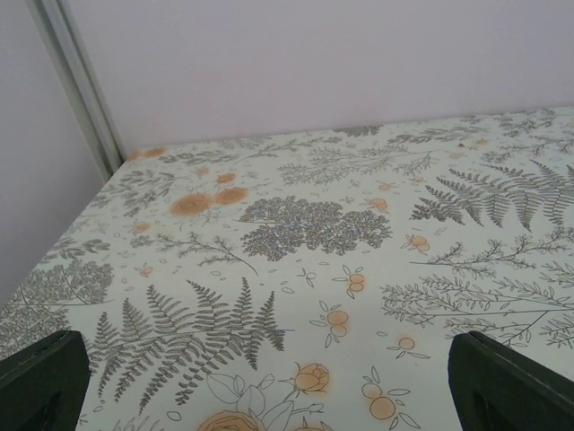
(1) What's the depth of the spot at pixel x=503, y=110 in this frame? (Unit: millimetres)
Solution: The depth is 464 millimetres.
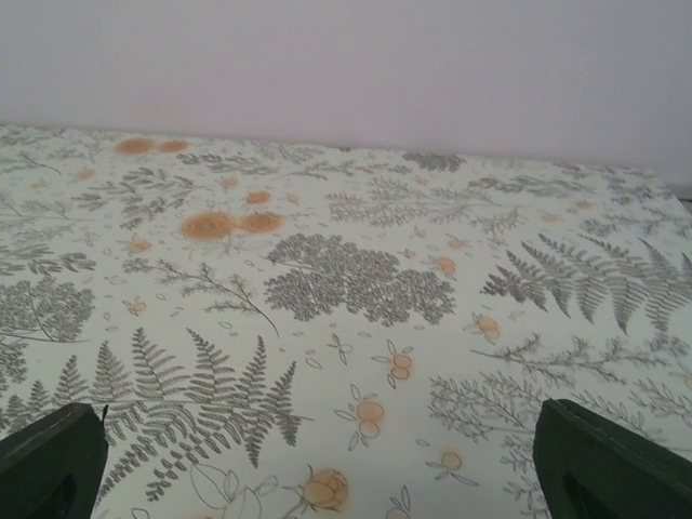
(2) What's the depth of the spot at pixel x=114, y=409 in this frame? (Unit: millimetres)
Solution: The depth is 221 millimetres.
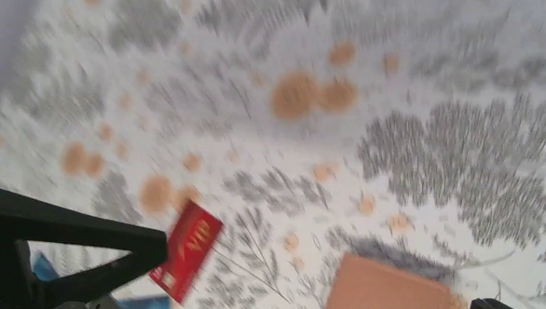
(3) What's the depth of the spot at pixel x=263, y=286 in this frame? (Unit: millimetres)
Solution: The depth is 327 millimetres.
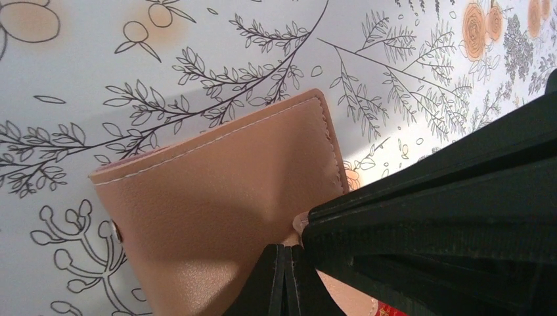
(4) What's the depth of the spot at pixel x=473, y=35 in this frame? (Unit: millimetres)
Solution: The depth is 206 millimetres.
